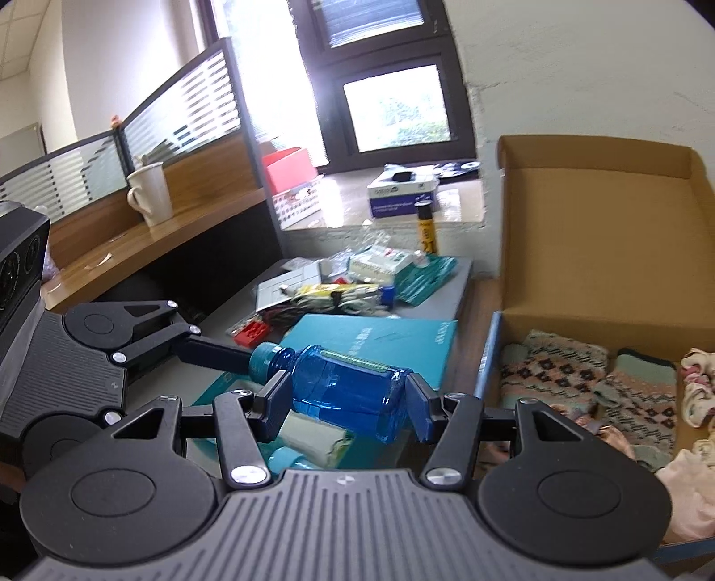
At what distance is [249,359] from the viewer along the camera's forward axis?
18.9cm

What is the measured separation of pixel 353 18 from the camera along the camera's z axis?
1.11 m

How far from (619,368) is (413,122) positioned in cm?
137.3

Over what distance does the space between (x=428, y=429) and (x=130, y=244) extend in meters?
0.65

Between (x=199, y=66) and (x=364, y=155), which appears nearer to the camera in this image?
(x=199, y=66)

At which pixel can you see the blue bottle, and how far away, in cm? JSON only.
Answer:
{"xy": [344, 389], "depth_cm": 13.3}

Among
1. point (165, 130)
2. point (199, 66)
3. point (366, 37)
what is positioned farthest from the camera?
point (366, 37)

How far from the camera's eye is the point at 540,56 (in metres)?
0.32

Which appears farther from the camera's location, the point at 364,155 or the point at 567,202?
the point at 364,155

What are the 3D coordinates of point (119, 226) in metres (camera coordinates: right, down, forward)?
(-0.738, -0.239, 0.860)

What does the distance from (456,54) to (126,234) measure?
135.7 centimetres

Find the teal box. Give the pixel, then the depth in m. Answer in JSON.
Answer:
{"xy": [402, 344], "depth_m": 0.284}

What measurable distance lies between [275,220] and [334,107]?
1081mm

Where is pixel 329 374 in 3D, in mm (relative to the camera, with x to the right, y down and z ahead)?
(-9, 31, 137)

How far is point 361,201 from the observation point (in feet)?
2.70

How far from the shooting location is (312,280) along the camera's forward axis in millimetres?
489

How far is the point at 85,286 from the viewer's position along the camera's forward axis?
1.182 ft

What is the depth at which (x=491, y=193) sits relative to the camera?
475 mm

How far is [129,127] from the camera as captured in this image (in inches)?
30.94
